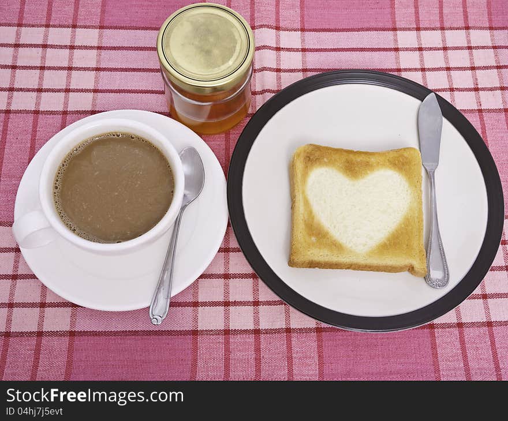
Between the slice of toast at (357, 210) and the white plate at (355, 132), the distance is 2.9 inches.
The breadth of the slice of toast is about 4.5 inches.
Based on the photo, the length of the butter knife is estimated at 6.4 inches.
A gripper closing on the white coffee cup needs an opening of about 3.8 inches.
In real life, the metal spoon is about 5.6 inches long.
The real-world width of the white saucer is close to 6.4 inches.
